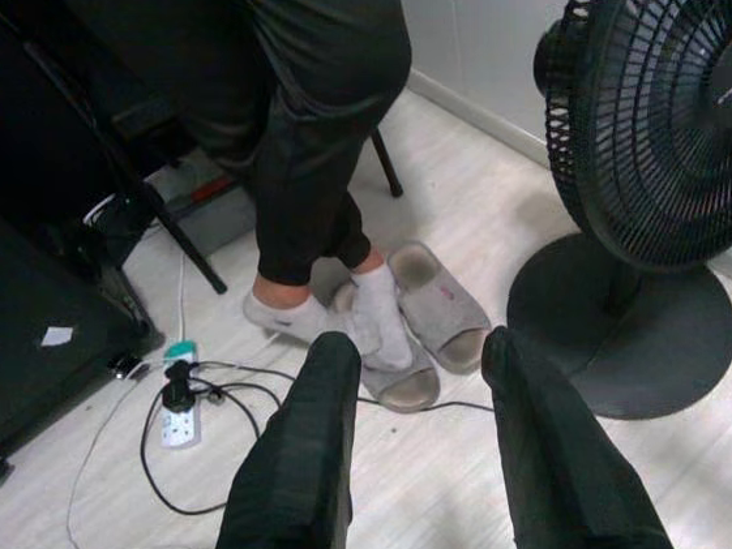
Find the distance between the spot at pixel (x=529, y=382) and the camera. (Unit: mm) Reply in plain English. Approximately 80 mm.
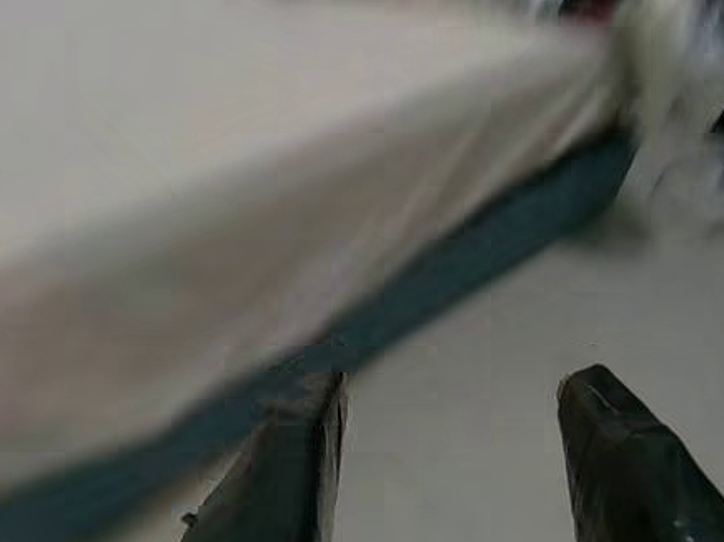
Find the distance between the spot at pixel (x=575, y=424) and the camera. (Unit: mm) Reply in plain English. Approximately 98 mm.
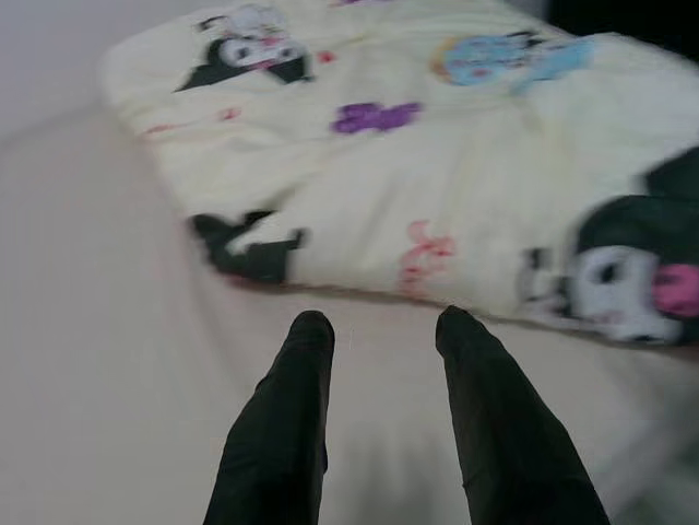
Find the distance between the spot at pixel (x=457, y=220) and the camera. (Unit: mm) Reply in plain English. Approximately 371 mm.
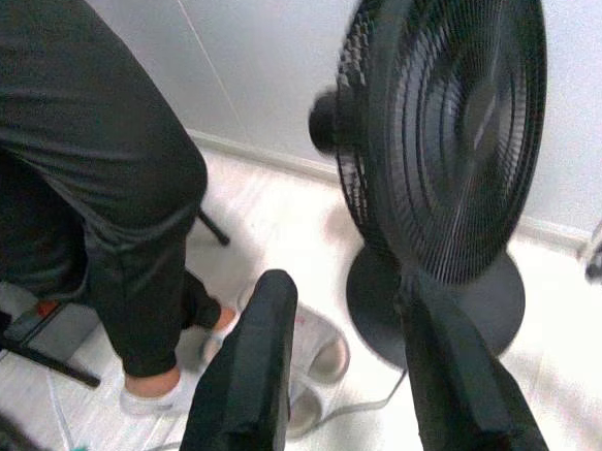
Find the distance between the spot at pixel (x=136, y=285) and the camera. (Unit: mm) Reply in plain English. Approximately 482 mm.
